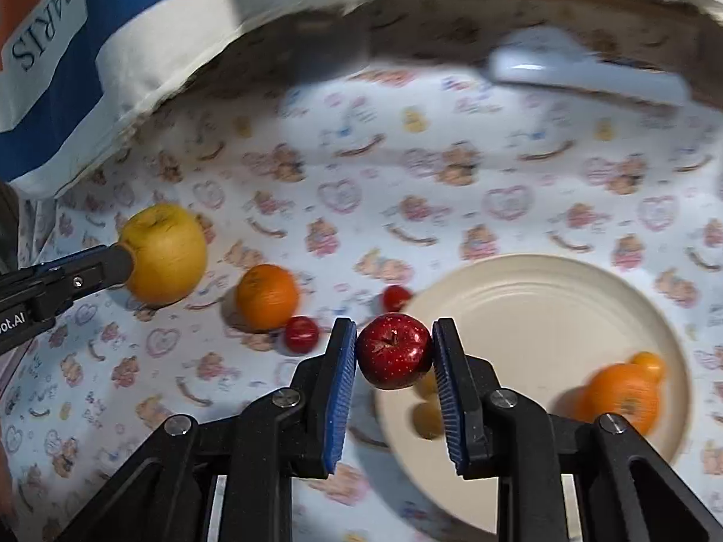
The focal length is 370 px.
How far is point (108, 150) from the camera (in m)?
0.218
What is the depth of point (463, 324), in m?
0.237
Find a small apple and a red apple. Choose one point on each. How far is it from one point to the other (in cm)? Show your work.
Small apple: at (300, 334), depth ≈ 23.2 cm
Red apple: at (395, 350), depth ≈ 11.0 cm
Gap in the image plane ≈ 7.0 cm
Depth gap = 23.2 - 11.0 = 12.2 cm
Straight-line distance = √(gap in the image plane² + depth gap²) = √(7.0² + 12.2²) = 14.1 cm
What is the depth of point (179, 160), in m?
0.290
